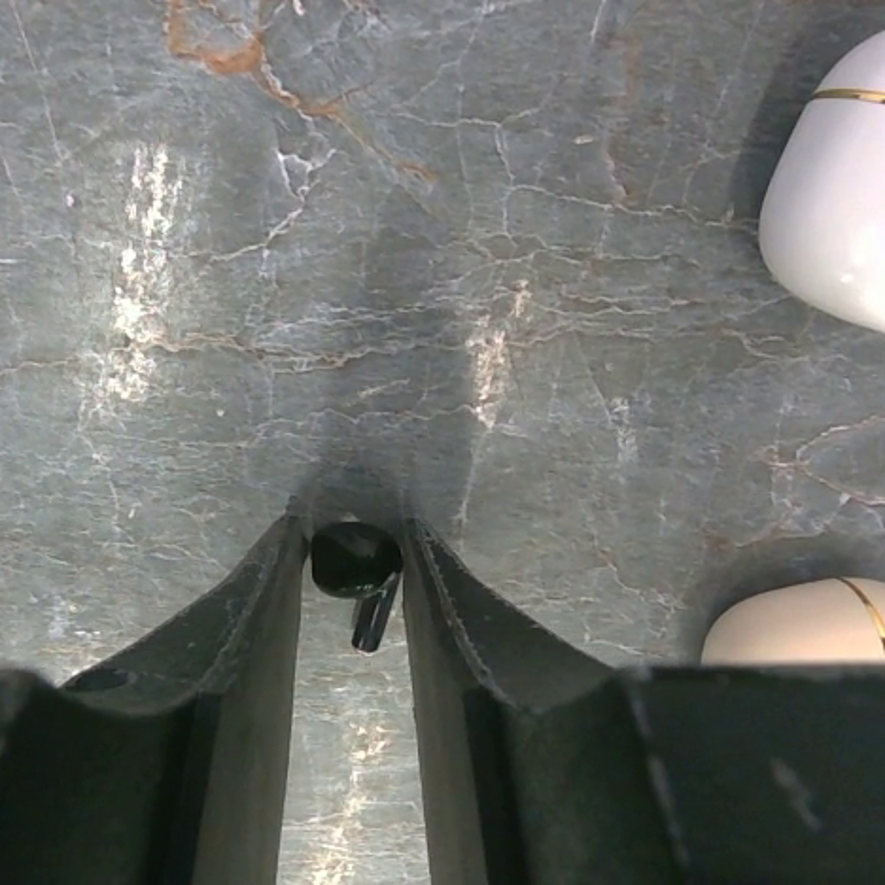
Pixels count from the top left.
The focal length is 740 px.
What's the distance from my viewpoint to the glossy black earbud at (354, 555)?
14.7 centimeters
